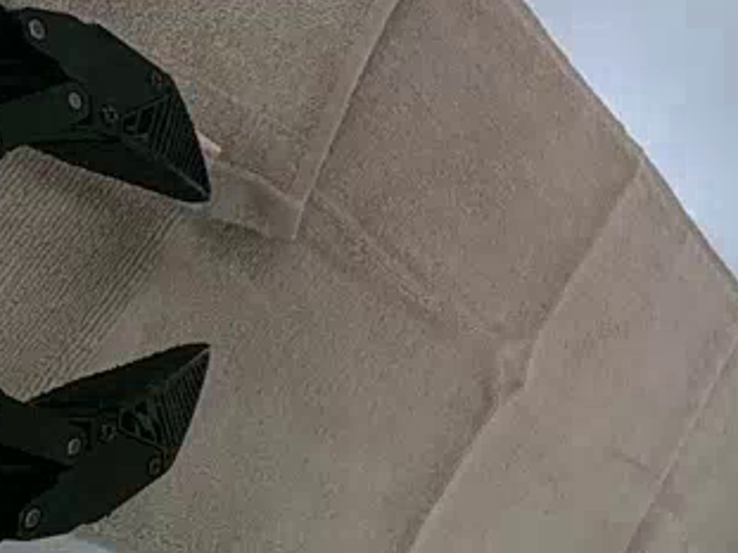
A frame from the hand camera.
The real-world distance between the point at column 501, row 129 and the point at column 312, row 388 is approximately 16.9 centimeters.
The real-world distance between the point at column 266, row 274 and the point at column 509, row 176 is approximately 14.4 centimeters.
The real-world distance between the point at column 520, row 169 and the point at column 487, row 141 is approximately 2.8 centimeters.
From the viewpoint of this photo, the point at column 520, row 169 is 28.6 centimeters away.
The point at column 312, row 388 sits 25.0 centimeters from the camera.
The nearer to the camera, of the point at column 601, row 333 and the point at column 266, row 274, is the point at column 266, row 274.
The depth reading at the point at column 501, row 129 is 27.6 centimeters.
